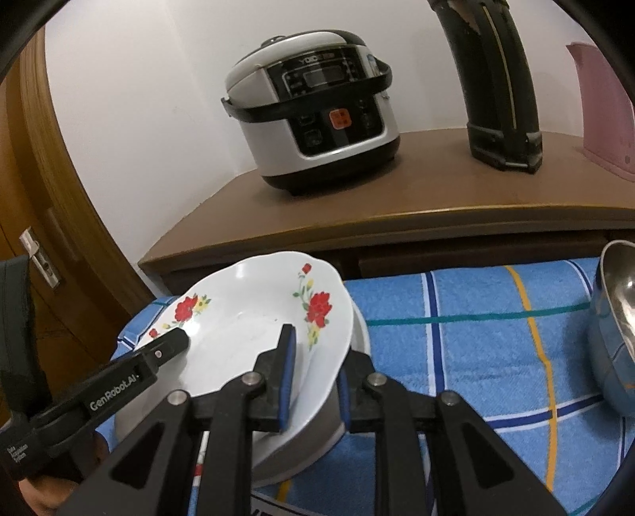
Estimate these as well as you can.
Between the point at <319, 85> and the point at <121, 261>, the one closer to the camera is the point at <319, 85>.
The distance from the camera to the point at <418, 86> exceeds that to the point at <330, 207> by 13.2 centimeters.
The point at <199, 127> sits 49.7 centimeters from the camera.
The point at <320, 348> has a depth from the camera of 10.7 centimeters.
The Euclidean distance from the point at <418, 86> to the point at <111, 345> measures 91.8 centimeters.
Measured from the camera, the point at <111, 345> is 42.1 centimeters away.
